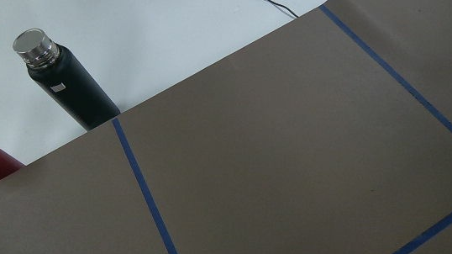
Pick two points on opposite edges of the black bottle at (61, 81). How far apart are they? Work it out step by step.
True span ≈ 6.6 cm
Edges: (49, 94), (80, 63)
Span in the image = sqrt((80 - 49)^2 + (94 - 63)^2) = 44 px
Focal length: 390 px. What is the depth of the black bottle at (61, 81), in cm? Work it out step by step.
Distance from the camera = focal length * true span / span in the image = 390 * 6.6 / 44 = 58.5 cm
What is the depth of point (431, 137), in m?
0.531
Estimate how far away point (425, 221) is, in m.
0.476
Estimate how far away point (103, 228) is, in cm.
53.2
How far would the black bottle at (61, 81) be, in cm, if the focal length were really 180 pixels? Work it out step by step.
Distance from the camera = focal length * true span / span in the image = 180 * 6.6 / 44 = 27.0 cm
